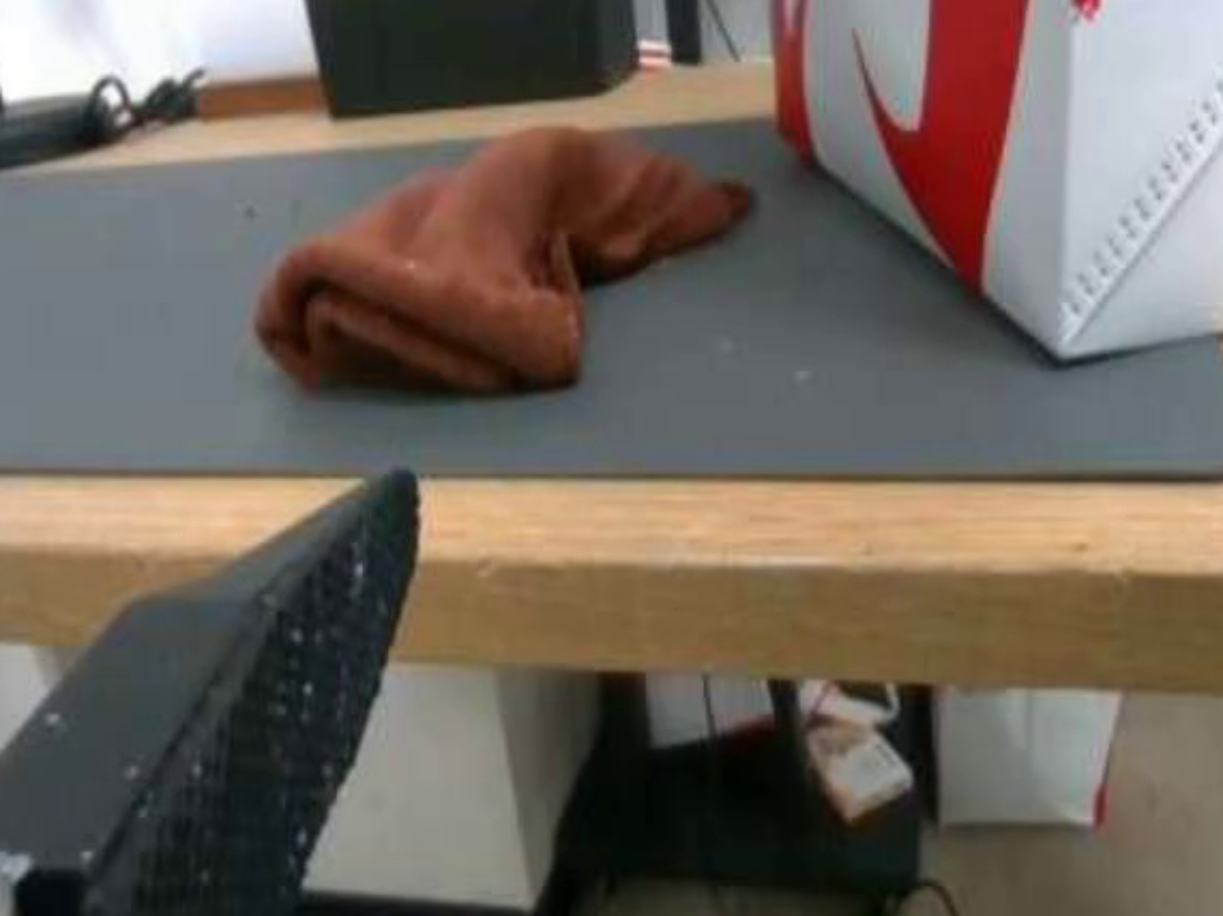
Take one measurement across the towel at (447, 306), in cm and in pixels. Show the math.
True size ≈ 16.1 cm
Opposite edges: (311, 387), (685, 165)
Apparent size = sqrt((685 - 311)^2 + (387 - 165)^2) = 435 px
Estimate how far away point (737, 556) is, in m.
0.23
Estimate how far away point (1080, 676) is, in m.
0.22
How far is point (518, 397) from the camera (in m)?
0.30
